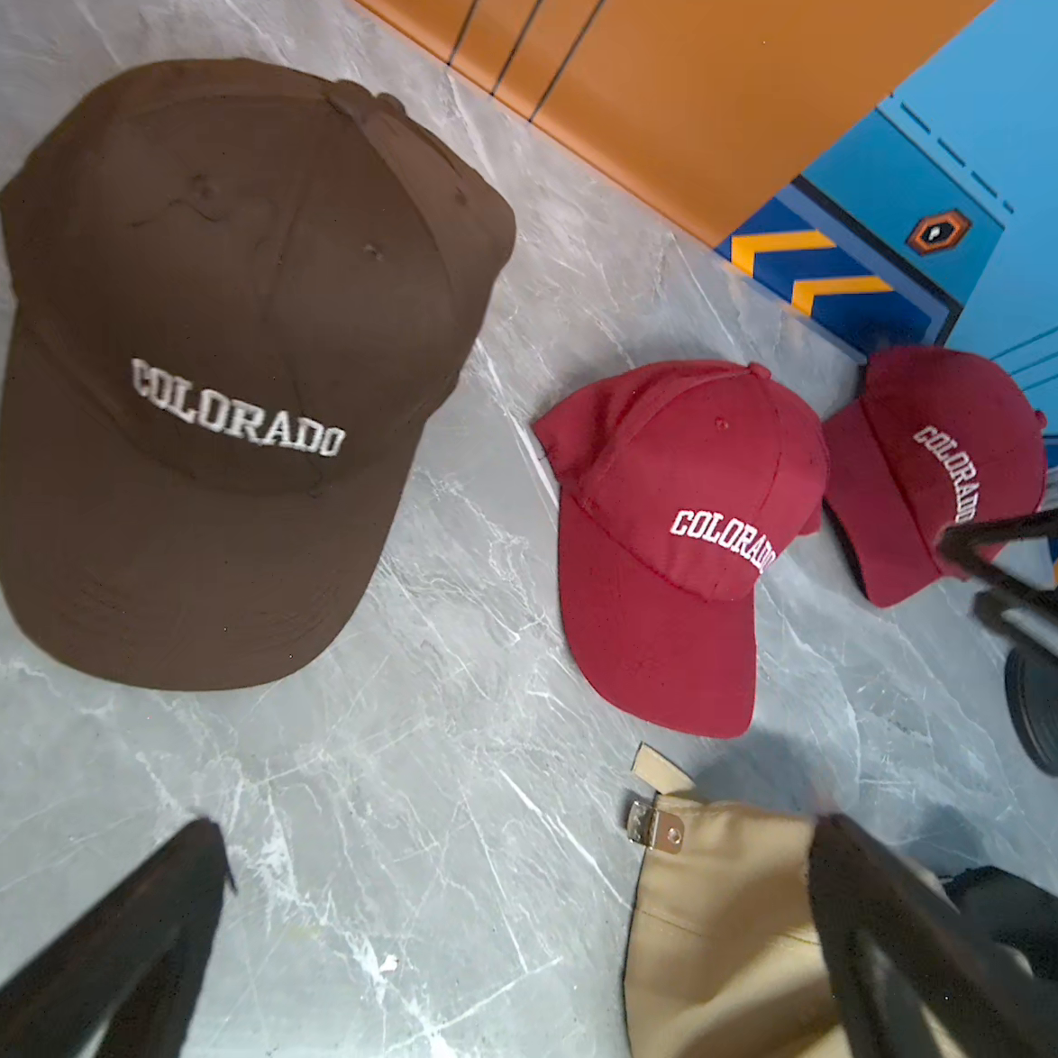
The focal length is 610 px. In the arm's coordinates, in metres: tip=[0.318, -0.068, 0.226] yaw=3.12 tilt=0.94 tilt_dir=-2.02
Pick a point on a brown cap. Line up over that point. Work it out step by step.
Brown cap: at (262, 249)
Where the gripper would land: (283, 786)
Offset right in the picture: about -0.048 m
Offset up in the picture: about 0.157 m
Picture right, in the arm's axes = (cos(yaw), sin(yaw)) = (cos(3.12), sin(3.12)) = (-1.000, 0.022)
Picture up, in the arm's axes = (-sin(yaw), cos(yaw)) = (-0.022, -1.000)
Move = offset right * picture right + offset up * picture up = -0.048 * (-1.000, 0.022) + 0.157 * (-0.022, -1.000) = (0.045, -0.158) m
Target = tip + move = (0.318, -0.068) + (0.045, -0.158) = (0.363, -0.226) m
Distance to move = sqrt(0.045^2 + (-0.158)^2) = 0.164 m
Lined up before moving (within 0.02 m)? 0.164 >= 0.02, so no
